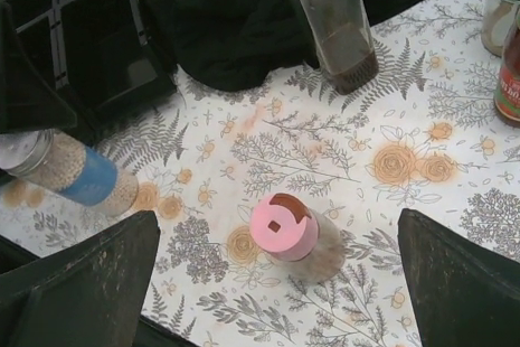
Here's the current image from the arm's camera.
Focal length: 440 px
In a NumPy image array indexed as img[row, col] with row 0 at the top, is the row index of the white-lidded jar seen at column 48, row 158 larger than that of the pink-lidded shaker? no
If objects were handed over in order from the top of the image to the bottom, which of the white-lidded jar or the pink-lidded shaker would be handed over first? the white-lidded jar
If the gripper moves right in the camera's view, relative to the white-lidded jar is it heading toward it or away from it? away from it
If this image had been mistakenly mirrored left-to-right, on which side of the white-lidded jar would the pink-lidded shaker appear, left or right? left
